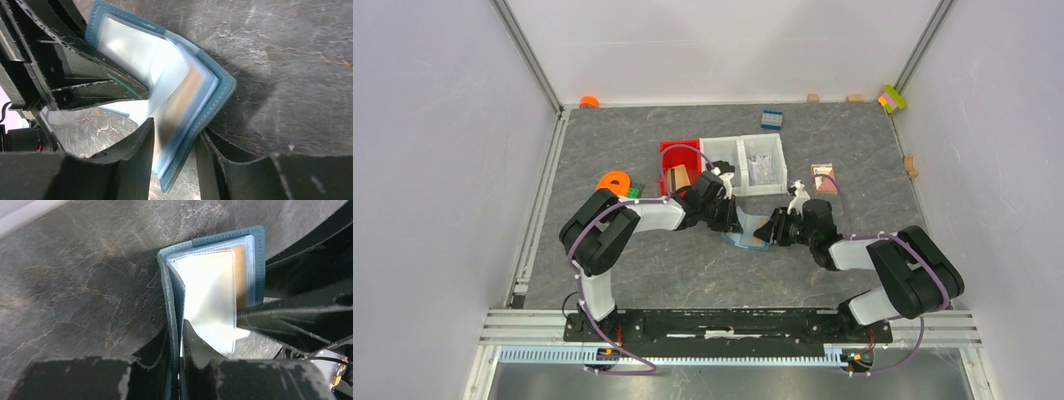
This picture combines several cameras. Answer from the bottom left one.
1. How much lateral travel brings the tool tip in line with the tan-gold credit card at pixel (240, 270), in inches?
2.0 inches to the right
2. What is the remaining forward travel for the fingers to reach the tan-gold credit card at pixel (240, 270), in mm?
30 millimeters
